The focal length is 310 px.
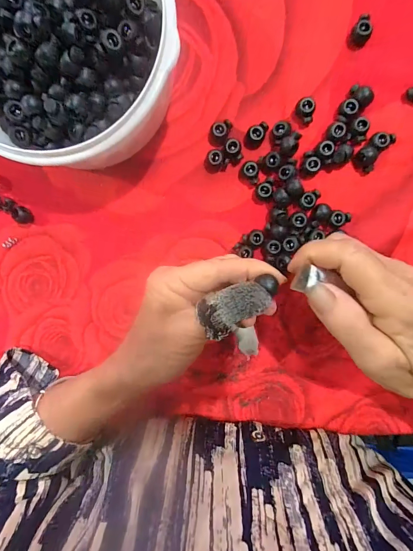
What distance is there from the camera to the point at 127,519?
7.68 inches

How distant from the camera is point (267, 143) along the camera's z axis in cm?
26.2

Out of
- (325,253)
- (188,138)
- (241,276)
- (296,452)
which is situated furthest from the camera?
(188,138)

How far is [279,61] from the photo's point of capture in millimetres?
253

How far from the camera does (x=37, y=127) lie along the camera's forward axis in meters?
0.218

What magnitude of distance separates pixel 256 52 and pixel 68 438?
0.346 m

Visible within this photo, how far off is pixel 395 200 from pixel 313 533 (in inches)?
9.70

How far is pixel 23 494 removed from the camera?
8.90 inches

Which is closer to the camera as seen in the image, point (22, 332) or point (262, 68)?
point (262, 68)

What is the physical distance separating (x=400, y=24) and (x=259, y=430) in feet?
1.138

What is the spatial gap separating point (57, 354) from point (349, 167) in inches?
12.28

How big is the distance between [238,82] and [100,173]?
14.3 cm

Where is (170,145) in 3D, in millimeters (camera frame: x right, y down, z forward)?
(-32, -114, 268)

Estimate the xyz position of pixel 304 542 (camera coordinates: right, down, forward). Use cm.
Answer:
(5.6, 15.2, 17.4)

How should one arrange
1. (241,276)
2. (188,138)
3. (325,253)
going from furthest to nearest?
(188,138) → (241,276) → (325,253)

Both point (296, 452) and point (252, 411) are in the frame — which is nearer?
point (296, 452)

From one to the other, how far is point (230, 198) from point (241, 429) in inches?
7.82

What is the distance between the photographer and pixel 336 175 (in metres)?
0.259

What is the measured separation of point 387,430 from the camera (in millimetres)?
269

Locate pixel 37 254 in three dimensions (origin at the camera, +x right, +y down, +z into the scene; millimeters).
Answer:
(-155, -19, 280)

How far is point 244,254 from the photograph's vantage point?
26.9 cm

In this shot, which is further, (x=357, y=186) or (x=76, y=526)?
(x=357, y=186)

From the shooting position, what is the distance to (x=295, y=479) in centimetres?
21.6
